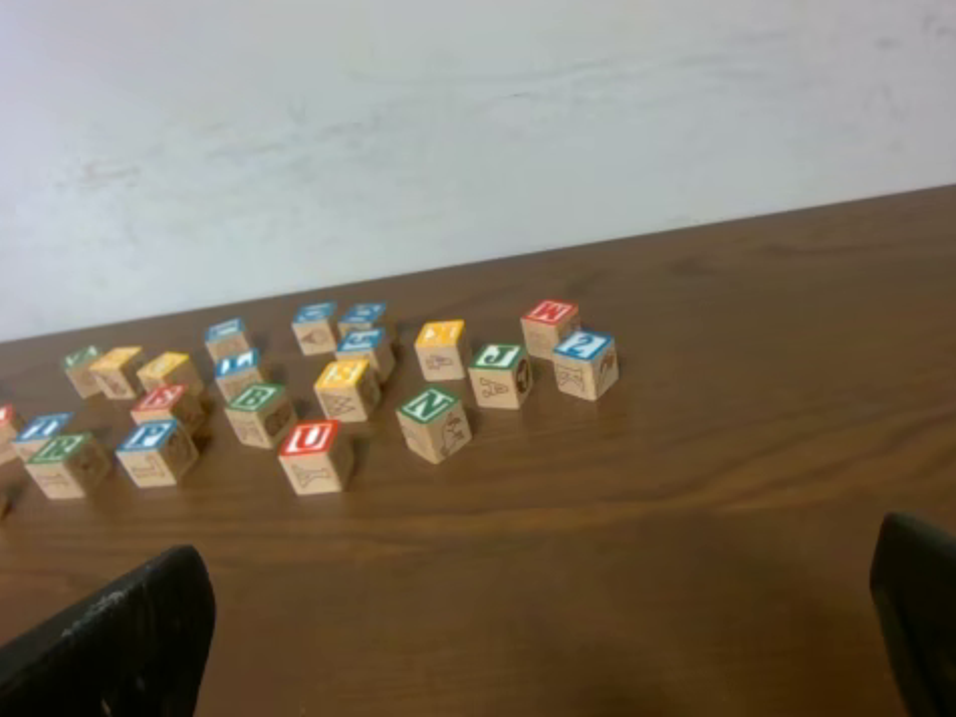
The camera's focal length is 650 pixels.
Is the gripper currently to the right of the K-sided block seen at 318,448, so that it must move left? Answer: Yep
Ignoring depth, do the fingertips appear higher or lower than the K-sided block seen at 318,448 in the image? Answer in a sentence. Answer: In the image, the fingertips appear lower than the K-sided block seen at 318,448.
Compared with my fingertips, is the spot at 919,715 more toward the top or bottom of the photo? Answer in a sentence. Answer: The spot at 919,715 is closer to the bottom edge than the fingertips.
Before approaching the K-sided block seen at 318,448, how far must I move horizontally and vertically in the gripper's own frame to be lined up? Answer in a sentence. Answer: Aligning the claw with the K-sided block seen at 318,448 in the gripper frame takes 11.7 centimetres to the left and 13.0 centimetres down.
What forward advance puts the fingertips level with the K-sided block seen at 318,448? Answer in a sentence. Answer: Along the tool axis, the K-sided block seen at 318,448 sits beyond the tool tip by 23.7 centimetres.
